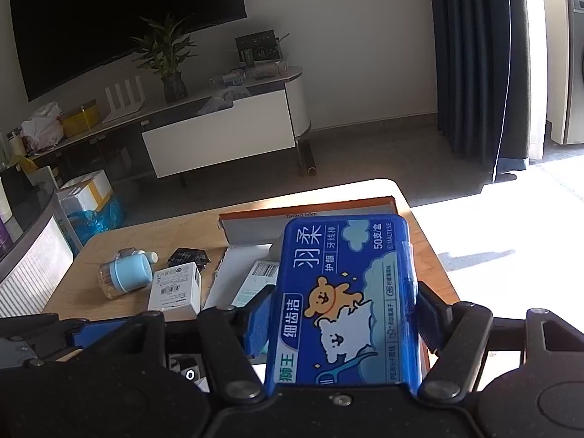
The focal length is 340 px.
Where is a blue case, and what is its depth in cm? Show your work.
Location: (343, 318)
Edge pixels: (272, 303), (415, 303)
Size in the image = 415 - 272 = 143 px
Physical size ~ 5.1 cm
Distance = focal length * physical size / size in the image = 340 * 5.1 / 143 = 12.1 cm
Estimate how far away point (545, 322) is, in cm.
7.7
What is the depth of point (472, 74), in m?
1.19
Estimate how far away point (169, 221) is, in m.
0.53
